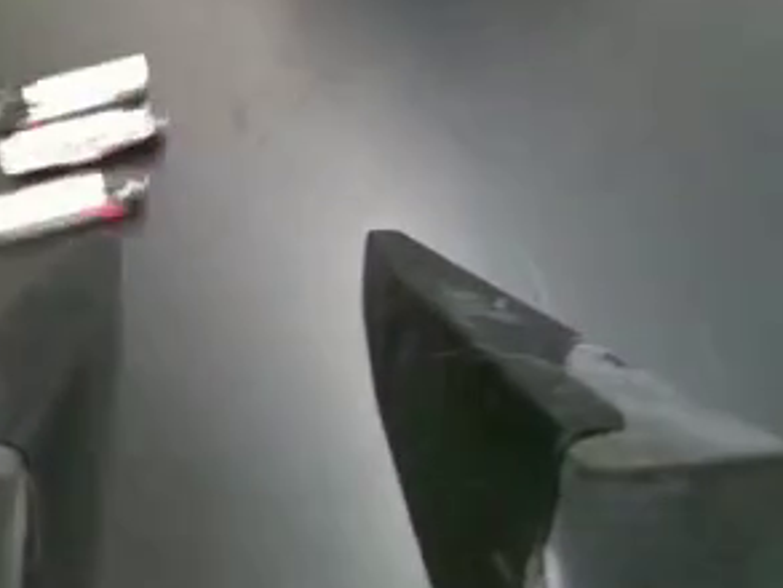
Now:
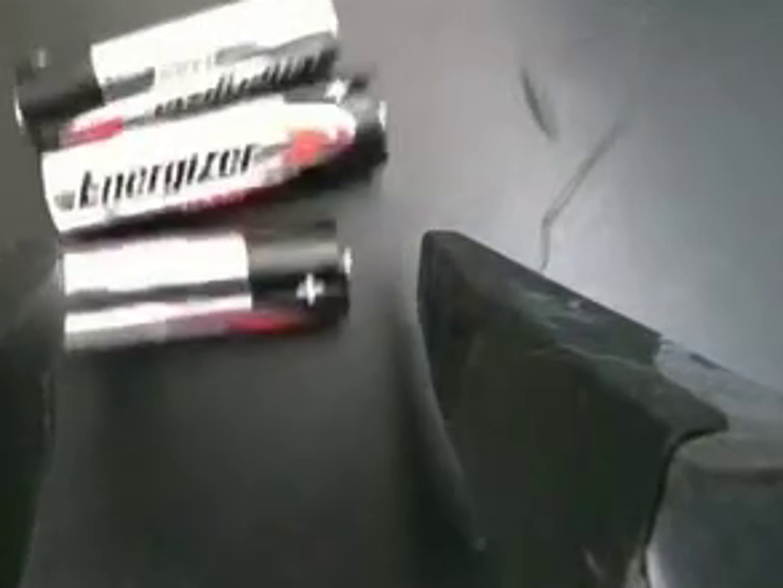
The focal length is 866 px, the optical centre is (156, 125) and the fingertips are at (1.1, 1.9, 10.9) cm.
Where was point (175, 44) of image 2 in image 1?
[71, 82]
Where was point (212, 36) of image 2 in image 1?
[89, 79]
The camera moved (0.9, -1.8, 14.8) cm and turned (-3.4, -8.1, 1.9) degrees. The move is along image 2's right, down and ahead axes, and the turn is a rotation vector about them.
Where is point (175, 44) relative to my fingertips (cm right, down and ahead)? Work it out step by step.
Same point in image 1: (71, 82)
Lens distortion: small, but the shift is too small to rely on once the turn is undone
Depth ~ 13.0 cm
Right of the camera = (x - centre x) * depth / focal length = (175 - 156) * 13.0 / 866 = 0.3 cm
Down from the camera = (y - centre y) * depth / focal length = (44 - 125) * 13.0 / 866 = -1.2 cm
From the fingertips = (right, down, depth) - fingertips = (0.3, -1.2, 13.0) - (1.1, 1.9, 10.9) = (-0.8, -3.1, 2.1) cm
Between the fingers? no
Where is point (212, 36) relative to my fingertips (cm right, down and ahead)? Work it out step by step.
Same point in image 1: (89, 79)
Lens distortion: small
With the camera's turn undone = (89, 79) rotated by (3.4, 8.1, -1.9) degrees = (209, 27)
Disparity in y = 27 - 36 = -9 px, too small to triangulate
Depth ~ 13.0 cm
Right of the camera = (x - centre x) * depth / focal length = (212 - 156) * 13.0 / 866 = 0.8 cm
Down from the camera = (y - centre y) * depth / focal length = (36 - 125) * 13.0 / 866 = -1.3 cm
From the fingertips = (right, down, depth) - fingertips = (0.8, -1.3, 13.0) - (1.1, 1.9, 10.9) = (-0.3, -3.2, 2.1) cm
Between the fingers? no
